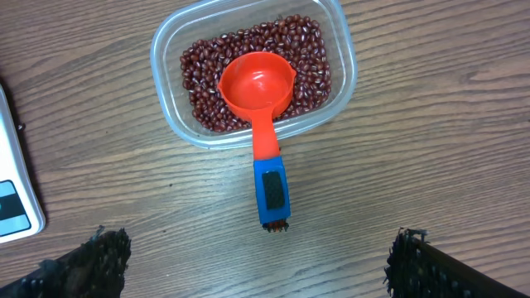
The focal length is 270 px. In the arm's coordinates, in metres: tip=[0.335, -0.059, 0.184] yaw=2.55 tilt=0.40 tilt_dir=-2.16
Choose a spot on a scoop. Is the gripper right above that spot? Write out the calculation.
Scoop: pixel (257, 82)
Where the gripper would land: (263, 192)
Gap right in the picture ≈ -0.007 m
Gap up in the picture ≈ 0.092 m
Picture right, in the arm's axes = (cos(yaw), sin(yaw)) = (cos(2.55), sin(2.55)) = (-0.830, 0.558)
Picture up, in the arm's axes = (-sin(yaw), cos(yaw)) = (-0.558, -0.830)
Move = gap right × picture right + gap up × picture up = -0.007 × (-0.830, 0.558) + 0.092 × (-0.558, -0.830) = (-0.046, -0.080) m
Goal = tip + move = (0.335, -0.059) + (-0.046, -0.080) = (0.289, -0.139) m
Length of the move = √((-0.046)² + (-0.080)²) = 0.092 m
Lined up (within 0.02 m)? 0.092 ≥ 0.02, so no
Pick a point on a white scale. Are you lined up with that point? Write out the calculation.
White scale: pixel (22, 220)
Where the gripper would land: (263, 192)
Gap right in the picture ≈ -0.251 m
Gap up in the picture ≈ -0.049 m
Picture right, in the arm's axes = (cos(yaw), sin(yaw)) = (cos(2.55), sin(2.55)) = (-0.830, 0.558)
Picture up, in the arm's axes = (-sin(yaw), cos(yaw)) = (-0.558, -0.830)
Move = gap right × picture right + gap up × picture up = -0.251 × (-0.830, 0.558) + (-0.049) × (-0.558, -0.830) = (0.236, -0.099) m
Goal = tip + move = (0.335, -0.059) + (0.236, -0.099) = (0.571, -0.158) m
Length of the move = √(0.236² + (-0.099)²) = 0.256 m
Lined up (within 0.02 m)? 0.256 ≥ 0.02, so no
